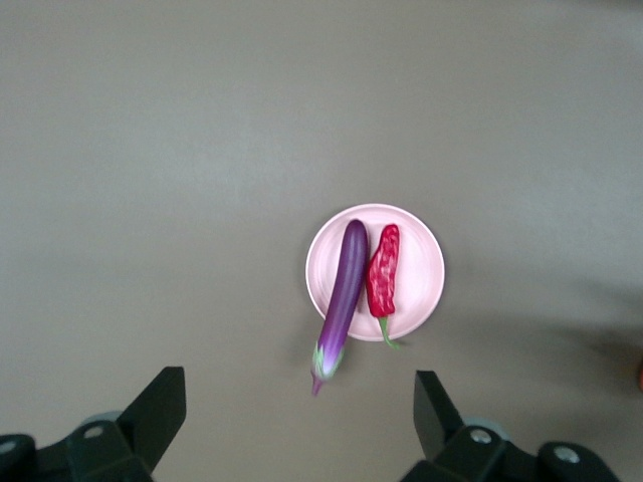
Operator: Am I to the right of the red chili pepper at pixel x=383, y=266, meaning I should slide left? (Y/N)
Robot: N
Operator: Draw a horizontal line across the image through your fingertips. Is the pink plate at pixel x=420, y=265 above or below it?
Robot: above
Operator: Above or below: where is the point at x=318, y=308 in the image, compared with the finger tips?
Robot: above
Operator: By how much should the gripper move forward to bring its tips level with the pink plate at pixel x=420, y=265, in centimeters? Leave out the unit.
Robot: 40.6
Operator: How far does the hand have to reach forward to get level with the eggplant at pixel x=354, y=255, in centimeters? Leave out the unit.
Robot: 37.1
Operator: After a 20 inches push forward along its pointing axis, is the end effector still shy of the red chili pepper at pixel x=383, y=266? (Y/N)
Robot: N
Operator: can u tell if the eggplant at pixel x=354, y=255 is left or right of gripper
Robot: right
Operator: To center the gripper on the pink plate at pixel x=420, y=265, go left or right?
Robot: right
